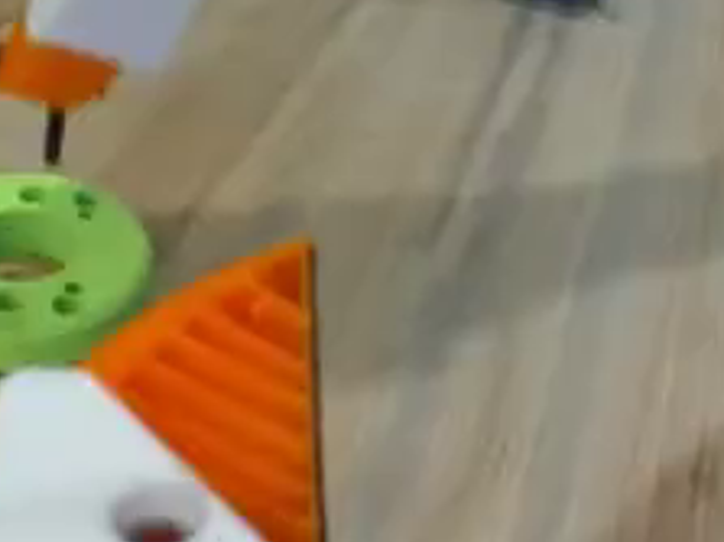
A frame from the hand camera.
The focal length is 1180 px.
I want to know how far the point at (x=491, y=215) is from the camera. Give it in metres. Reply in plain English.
From the viewpoint of this photo, the point at (x=491, y=215) is 0.484 meters away.
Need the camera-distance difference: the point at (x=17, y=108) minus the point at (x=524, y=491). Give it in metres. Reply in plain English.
The extra depth of the point at (x=17, y=108) over the point at (x=524, y=491) is 0.120 meters.
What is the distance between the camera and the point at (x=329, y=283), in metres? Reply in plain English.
The point at (x=329, y=283) sits 0.436 meters from the camera.
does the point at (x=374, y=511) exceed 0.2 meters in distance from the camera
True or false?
true
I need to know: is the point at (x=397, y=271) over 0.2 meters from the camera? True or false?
true
